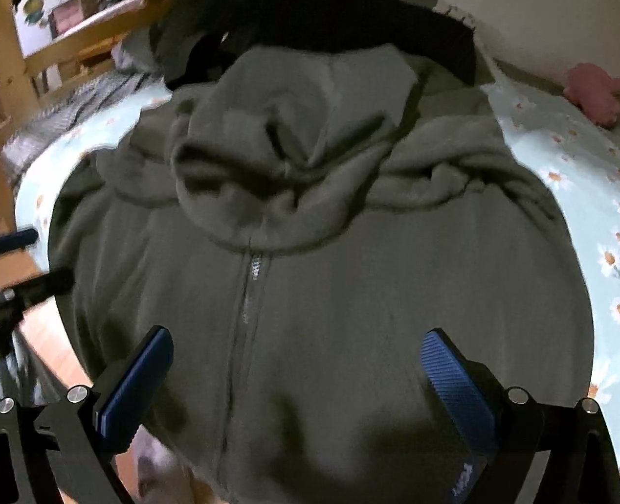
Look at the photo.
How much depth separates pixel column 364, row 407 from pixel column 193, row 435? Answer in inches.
approximately 1.1 inches
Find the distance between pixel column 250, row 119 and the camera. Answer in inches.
approximately 8.7 inches
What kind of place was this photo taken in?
It looks like a bedroom, with a bed covered by a flowery sheet.
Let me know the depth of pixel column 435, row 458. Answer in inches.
approximately 6.1 inches
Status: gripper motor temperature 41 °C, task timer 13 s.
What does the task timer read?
13 s
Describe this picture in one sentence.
A dark grey zip-up garment with a hood or thick collar is spread out in front of a gripper's blue-padded fingers, with a pale blue daisy-patterned sheet and a pinkish-red soft object behind it.
